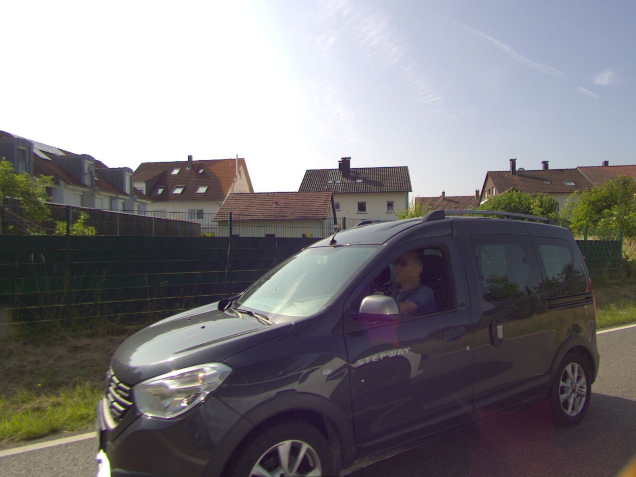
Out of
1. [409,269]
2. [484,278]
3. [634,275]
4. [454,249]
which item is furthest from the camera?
[634,275]

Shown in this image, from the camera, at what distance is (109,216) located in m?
22.6

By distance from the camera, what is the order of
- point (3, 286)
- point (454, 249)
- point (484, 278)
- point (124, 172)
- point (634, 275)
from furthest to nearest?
1. point (124, 172)
2. point (634, 275)
3. point (3, 286)
4. point (484, 278)
5. point (454, 249)

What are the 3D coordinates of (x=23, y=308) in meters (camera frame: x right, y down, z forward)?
(-4.24, 0.97, 5.68)

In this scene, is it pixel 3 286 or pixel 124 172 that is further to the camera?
pixel 124 172

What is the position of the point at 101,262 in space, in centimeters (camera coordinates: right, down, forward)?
(-337, 37, 613)

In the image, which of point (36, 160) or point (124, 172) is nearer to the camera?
point (36, 160)

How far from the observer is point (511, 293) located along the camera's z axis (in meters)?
3.31

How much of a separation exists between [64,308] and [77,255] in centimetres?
77

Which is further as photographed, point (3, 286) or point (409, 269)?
point (3, 286)

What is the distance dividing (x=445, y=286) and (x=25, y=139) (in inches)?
1358

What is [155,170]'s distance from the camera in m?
50.9

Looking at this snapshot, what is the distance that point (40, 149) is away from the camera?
3263 centimetres

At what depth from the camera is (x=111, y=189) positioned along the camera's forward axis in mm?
34684

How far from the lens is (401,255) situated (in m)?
3.53

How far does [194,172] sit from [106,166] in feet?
45.7

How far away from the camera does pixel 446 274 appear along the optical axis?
2.95 m

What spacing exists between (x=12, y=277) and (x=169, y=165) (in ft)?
167

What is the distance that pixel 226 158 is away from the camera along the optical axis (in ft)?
173

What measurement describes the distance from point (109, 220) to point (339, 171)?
30.6m

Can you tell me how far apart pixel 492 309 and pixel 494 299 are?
51 centimetres

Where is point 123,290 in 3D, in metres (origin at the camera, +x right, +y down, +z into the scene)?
(-3.11, 0.80, 6.29)

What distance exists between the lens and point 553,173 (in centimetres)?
4845
